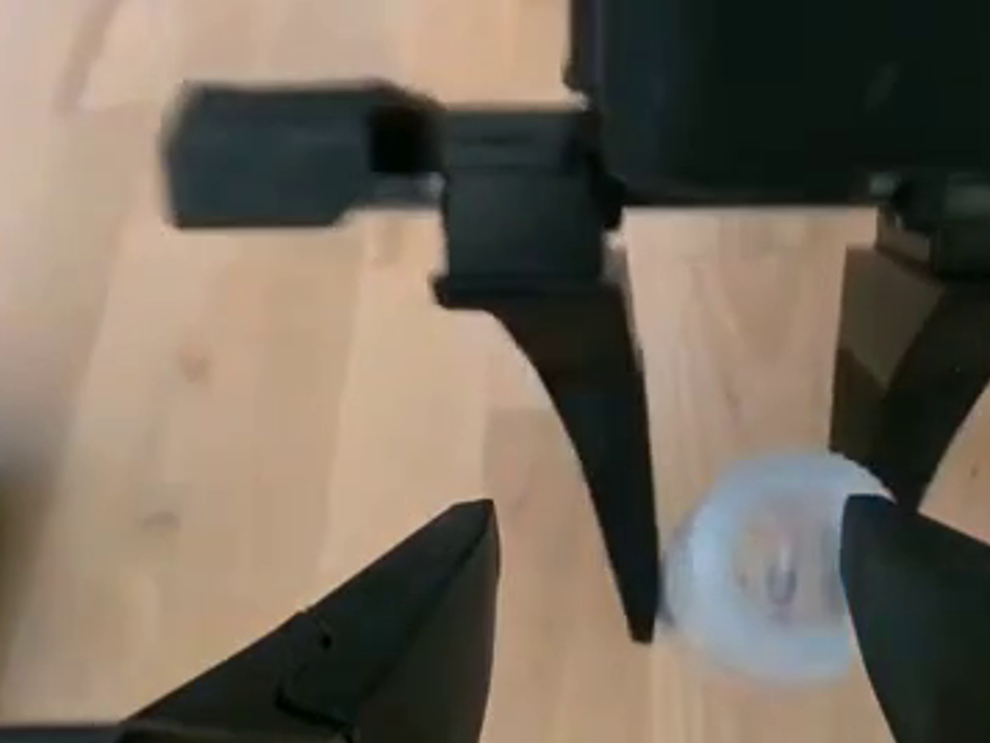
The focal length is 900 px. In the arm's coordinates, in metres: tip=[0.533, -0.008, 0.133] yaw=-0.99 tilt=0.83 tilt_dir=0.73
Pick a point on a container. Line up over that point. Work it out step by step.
Container: at (772, 572)
Where the gripper would land: (721, 679)
Gap right in the picture ≈ 0.013 m
Gap up in the picture ≈ 0.001 m
Picture right, in the arm's axes = (cos(yaw), sin(yaw)) = (cos(-0.99), sin(-0.99)) = (0.549, -0.836)
Picture up, in the arm's axes = (-sin(yaw), cos(yaw)) = (0.836, 0.549)
Move = gap right * picture right + gap up * picture up = 0.013 * (0.549, -0.836) + 0.001 * (0.836, 0.549) = (0.008, -0.010) m
Goal = tip + move = (0.533, -0.008) + (0.008, -0.010) = (0.541, -0.018) m
Distance to move = sqrt(0.008^2 + (-0.010)^2) = 0.013 m
Already lined up (within 0.02 m)? 0.013 < 0.02, so yes
